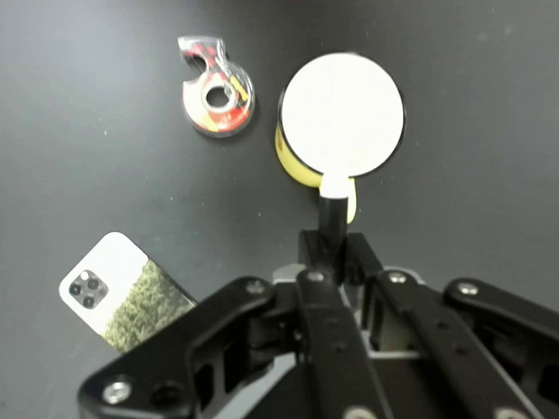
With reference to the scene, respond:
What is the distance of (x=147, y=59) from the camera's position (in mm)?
394

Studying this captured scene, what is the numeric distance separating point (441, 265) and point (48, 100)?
1.290 feet

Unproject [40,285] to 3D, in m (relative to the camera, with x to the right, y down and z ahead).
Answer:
(-0.211, 0.067, 0.366)

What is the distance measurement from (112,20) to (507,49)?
383mm

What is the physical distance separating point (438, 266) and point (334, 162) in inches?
6.57

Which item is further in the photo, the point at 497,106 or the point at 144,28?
the point at 497,106

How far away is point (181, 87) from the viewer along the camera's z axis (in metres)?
0.395

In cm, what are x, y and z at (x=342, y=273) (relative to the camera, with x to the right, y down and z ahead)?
(2.5, 2.5, 16.9)

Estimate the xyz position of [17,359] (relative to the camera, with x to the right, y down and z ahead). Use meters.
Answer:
(-0.227, 0.130, 0.359)

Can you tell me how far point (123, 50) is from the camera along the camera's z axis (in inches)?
15.42

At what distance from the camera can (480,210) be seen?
0.417 m

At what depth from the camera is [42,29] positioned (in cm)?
38.5

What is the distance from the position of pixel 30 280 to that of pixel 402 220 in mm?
341

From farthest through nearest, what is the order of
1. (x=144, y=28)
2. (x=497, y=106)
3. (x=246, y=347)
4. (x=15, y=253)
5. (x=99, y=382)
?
1. (x=497, y=106)
2. (x=144, y=28)
3. (x=15, y=253)
4. (x=246, y=347)
5. (x=99, y=382)

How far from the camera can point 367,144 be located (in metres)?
0.319

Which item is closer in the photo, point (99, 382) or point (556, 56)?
point (99, 382)

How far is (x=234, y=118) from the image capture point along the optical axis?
1.262 feet

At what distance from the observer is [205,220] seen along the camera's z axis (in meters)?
0.386

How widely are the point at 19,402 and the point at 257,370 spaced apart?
0.342 metres

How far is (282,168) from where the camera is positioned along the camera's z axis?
1.309 feet

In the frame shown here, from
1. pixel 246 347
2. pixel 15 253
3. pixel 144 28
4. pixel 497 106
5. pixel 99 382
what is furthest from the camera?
pixel 497 106

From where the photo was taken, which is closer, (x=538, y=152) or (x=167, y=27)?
(x=167, y=27)

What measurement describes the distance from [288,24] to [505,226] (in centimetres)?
28.3
